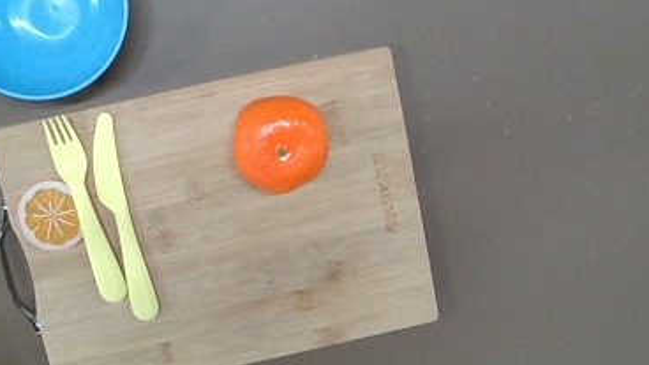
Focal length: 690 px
Going from the wooden cutting board at (263, 275) to the orange at (283, 141), what are the camera-frame left/right, up/down and forward/back distances? (in cm) -> right by 1.4; up by 11.2; back by 6.7
width of the orange at (283, 141) less than 10 centimeters? Yes or no? -> Yes
